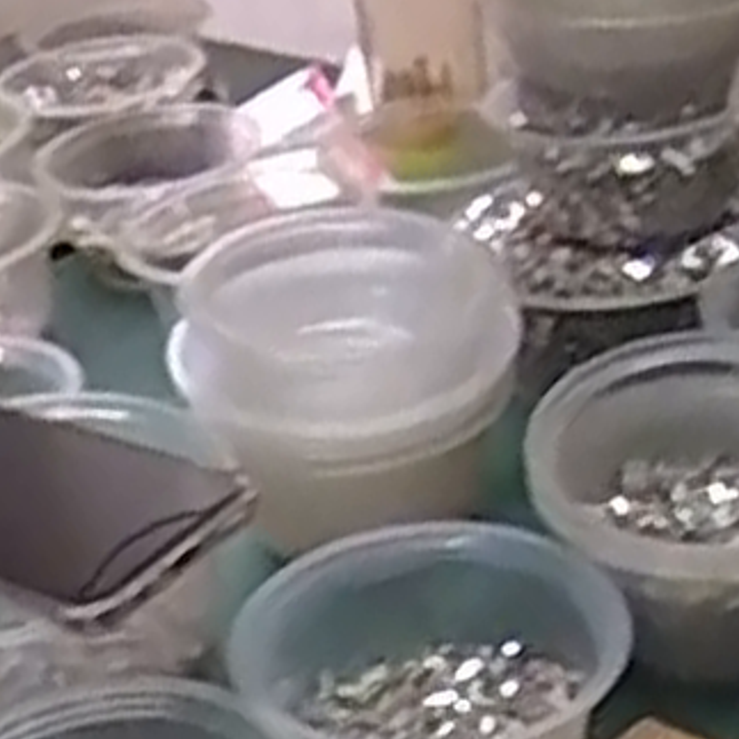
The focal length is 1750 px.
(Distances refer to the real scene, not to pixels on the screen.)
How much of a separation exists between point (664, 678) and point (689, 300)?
6.30 inches

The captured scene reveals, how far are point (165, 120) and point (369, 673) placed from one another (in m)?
0.44

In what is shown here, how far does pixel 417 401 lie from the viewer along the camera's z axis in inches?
24.38

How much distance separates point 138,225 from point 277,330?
247 millimetres

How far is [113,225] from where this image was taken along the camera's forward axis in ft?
2.94

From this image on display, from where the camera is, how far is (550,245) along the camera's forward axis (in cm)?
70.6

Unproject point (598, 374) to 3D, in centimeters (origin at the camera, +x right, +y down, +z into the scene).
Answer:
(7.4, 0.2, 57.5)

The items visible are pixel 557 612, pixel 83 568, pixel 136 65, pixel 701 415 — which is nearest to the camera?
pixel 557 612

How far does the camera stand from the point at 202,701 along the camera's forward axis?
0.48 meters

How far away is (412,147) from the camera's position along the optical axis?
931mm

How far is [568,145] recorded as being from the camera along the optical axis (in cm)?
68.6

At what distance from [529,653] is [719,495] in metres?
0.09

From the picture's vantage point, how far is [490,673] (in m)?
0.55

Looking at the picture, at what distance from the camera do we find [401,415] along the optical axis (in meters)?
0.61

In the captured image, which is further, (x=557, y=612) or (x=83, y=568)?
(x=83, y=568)

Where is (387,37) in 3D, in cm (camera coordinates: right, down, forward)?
(0.9, -17.4, 94.0)

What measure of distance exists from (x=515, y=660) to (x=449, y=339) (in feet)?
0.42

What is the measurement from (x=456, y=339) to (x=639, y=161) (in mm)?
109

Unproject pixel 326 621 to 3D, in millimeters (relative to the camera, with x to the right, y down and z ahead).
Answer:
(-14, 82, 567)

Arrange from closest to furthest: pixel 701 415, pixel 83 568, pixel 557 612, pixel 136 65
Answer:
pixel 557 612
pixel 701 415
pixel 83 568
pixel 136 65

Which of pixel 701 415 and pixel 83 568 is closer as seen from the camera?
pixel 701 415

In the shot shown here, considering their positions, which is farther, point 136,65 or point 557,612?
point 136,65

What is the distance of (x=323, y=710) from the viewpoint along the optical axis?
1.784 ft
